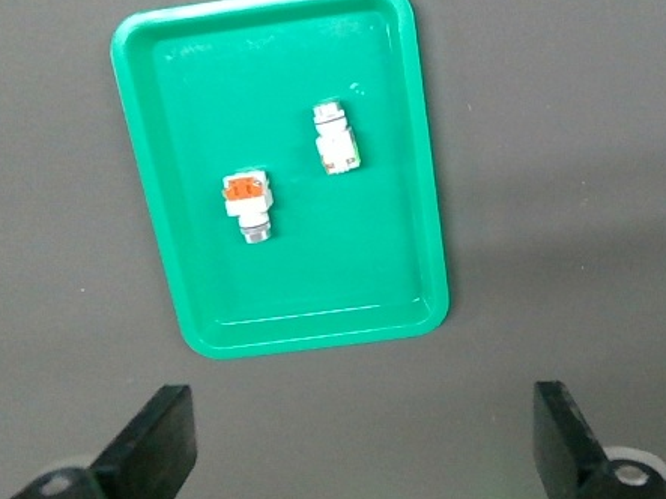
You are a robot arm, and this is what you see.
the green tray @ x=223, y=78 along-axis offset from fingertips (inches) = 15.0
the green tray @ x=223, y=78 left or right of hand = left
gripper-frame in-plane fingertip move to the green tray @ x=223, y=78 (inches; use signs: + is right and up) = -6.1, 5.6
